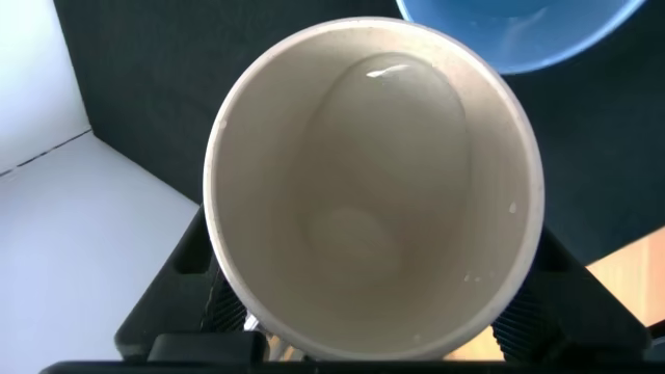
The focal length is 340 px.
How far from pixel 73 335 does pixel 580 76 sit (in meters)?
0.540

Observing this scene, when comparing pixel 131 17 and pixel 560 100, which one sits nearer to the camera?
pixel 560 100

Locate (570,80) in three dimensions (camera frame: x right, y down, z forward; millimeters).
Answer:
(144, -62, 195)

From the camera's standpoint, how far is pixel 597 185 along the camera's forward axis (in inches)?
8.80

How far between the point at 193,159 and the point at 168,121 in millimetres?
55

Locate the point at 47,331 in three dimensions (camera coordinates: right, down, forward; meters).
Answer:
(-0.322, 0.169, 0.383)

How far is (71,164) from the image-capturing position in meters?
0.501

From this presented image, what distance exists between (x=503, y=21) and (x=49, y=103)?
1.819 ft

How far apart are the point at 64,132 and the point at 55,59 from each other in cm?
12.4

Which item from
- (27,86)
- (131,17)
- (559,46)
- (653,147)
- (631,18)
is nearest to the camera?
(559,46)

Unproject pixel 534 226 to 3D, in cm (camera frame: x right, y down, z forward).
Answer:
(4.4, 0.9, 7.0)

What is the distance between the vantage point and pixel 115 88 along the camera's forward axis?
423 mm

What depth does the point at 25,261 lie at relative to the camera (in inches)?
16.33

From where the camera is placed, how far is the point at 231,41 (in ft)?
0.947

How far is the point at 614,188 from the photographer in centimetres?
22.0

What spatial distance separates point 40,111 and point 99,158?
9.5 centimetres

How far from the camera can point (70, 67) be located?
447 mm

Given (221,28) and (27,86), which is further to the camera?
(27,86)

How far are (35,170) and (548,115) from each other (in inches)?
24.54

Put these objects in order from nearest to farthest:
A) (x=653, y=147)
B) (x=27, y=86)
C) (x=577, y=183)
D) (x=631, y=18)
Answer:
1. (x=631, y=18)
2. (x=653, y=147)
3. (x=577, y=183)
4. (x=27, y=86)

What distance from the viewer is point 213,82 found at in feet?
1.084

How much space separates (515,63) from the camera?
0.395 ft

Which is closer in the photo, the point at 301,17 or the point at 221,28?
the point at 301,17
